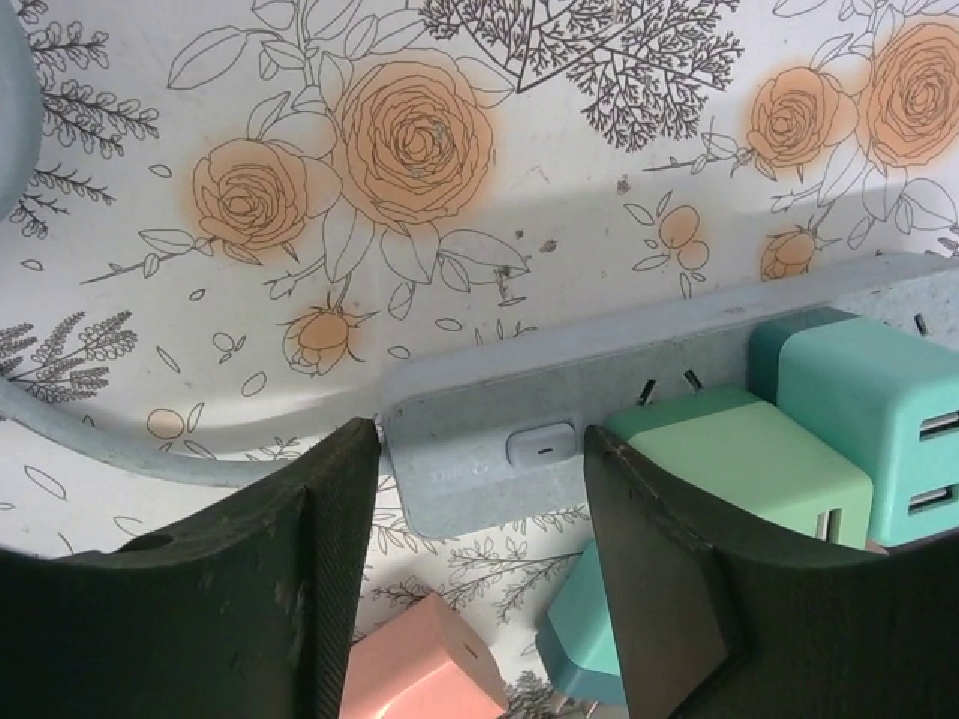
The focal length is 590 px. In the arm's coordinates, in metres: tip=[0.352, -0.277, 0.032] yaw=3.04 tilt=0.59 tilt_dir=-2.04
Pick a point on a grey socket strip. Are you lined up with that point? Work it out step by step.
Grey socket strip: at (457, 405)
Where the gripper would land: (478, 434)
Offset right in the image ≈ -0.006 m
Offset up in the image ≈ 0.009 m
Image right, in the arm's axes = (cos(yaw), sin(yaw)) = (cos(3.04), sin(3.04)) = (-0.995, 0.101)
Image up, in the arm's axes = (-sin(yaw), cos(yaw)) = (-0.101, -0.995)
Move = offset right · image right + offset up · image up = -0.006 · (-0.995, 0.101) + 0.009 · (-0.101, -0.995) = (0.005, -0.010) m
Target = tip + move = (0.352, -0.277) + (0.005, -0.010) = (0.357, -0.287) m
Length of the move = √(0.005² + (-0.010)²) = 0.011 m
Lined up (within 0.02 m)? 0.011 < 0.02, so yes
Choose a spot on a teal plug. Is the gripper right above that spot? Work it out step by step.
Teal plug: at (874, 388)
Where the gripper would land: (478, 434)
Offset right in the image ≈ 0.072 m
Offset up in the image ≈ 0.022 m
Image right, in the arm's axes = (cos(yaw), sin(yaw)) = (cos(3.04), sin(3.04)) = (-0.995, 0.101)
Image up, in the arm's axes = (-sin(yaw), cos(yaw)) = (-0.101, -0.995)
Move = offset right · image right + offset up · image up = 0.072 · (-0.995, 0.101) + 0.022 · (-0.101, -0.995) = (-0.074, -0.015) m
Target = tip + move = (0.352, -0.277) + (-0.074, -0.015) = (0.278, -0.292) m
Length of the move = √((-0.074)² + (-0.015)²) = 0.076 m
Lined up (within 0.02 m)? 0.076 ≥ 0.02, so no
